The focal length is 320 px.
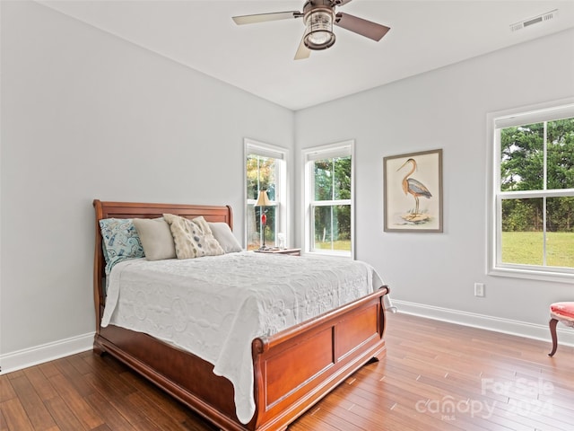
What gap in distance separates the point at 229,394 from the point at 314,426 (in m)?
0.54

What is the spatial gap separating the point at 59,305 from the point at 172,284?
1424 mm

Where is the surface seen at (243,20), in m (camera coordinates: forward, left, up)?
(2.09, 0.29, 1.29)

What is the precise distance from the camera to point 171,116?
350cm

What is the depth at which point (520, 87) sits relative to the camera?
124 inches

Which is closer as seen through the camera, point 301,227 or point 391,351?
point 391,351

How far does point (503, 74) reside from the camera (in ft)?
10.6

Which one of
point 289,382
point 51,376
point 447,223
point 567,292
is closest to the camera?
point 289,382

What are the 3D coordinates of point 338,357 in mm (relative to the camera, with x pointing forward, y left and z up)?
(2168, -353, -974)

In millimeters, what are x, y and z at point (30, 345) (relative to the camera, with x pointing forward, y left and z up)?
(2520, 2040, -1032)

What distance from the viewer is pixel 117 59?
306 centimetres

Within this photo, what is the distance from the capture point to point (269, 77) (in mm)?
3920

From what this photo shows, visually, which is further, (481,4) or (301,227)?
(301,227)

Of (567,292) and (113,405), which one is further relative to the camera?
(567,292)

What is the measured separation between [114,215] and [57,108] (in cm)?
100

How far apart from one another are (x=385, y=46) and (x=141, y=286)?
3.13m

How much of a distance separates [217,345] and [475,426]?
4.92 ft

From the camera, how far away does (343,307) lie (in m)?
2.17

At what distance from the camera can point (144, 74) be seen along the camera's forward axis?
10.7 feet

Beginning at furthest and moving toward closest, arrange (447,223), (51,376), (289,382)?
(447,223) → (51,376) → (289,382)

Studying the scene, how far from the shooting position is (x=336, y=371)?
2.13 metres

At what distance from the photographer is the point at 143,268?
7.67 ft

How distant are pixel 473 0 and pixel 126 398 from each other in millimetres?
3845
